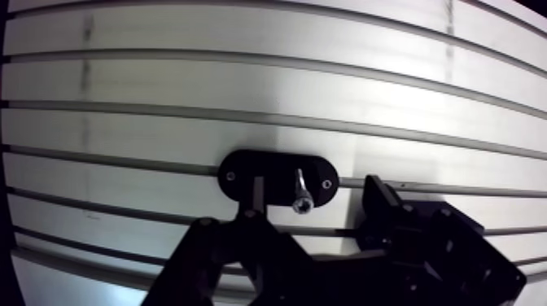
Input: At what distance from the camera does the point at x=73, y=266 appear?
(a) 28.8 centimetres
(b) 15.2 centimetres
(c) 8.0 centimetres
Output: a
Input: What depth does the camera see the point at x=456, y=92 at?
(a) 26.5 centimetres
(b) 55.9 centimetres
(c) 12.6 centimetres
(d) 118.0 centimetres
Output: a
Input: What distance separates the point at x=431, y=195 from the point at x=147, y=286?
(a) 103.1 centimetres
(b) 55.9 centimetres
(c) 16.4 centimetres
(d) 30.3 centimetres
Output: d
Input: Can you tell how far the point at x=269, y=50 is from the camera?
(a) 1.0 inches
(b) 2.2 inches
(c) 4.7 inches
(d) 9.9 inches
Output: d
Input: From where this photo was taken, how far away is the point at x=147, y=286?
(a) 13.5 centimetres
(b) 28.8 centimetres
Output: b
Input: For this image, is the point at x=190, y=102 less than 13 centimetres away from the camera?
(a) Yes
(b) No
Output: b
